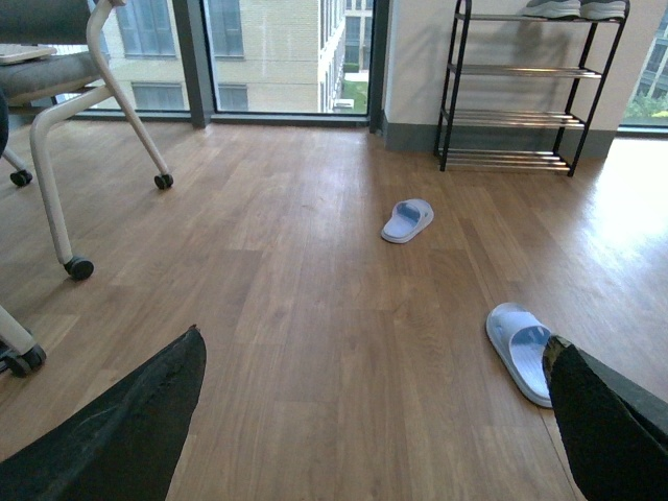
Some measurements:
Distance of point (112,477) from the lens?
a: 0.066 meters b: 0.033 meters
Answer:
a
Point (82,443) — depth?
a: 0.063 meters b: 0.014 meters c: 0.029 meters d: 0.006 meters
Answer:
a
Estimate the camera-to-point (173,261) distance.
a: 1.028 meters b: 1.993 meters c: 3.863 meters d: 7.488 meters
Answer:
a
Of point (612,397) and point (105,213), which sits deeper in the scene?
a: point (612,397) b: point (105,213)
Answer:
b
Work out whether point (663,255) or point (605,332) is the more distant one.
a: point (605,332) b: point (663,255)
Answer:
b
